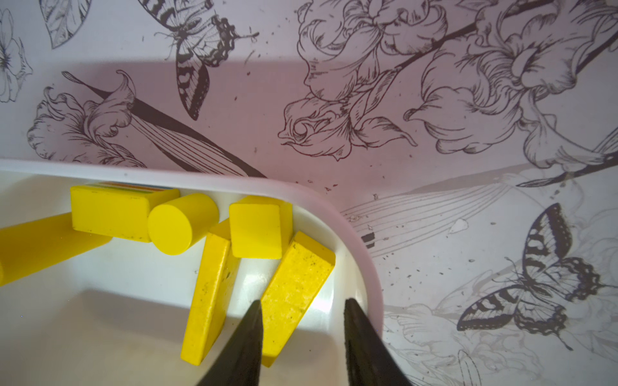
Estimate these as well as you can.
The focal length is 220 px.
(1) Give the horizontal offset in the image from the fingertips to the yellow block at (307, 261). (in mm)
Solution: right by 2 millimeters
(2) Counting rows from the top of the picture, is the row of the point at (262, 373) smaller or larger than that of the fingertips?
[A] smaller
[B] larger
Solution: [B] larger
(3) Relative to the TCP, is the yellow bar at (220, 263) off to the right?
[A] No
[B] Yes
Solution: [A] No
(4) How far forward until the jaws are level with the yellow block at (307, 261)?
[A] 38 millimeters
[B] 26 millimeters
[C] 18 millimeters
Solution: [A] 38 millimeters
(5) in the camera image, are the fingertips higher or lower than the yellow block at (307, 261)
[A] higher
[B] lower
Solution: [B] lower
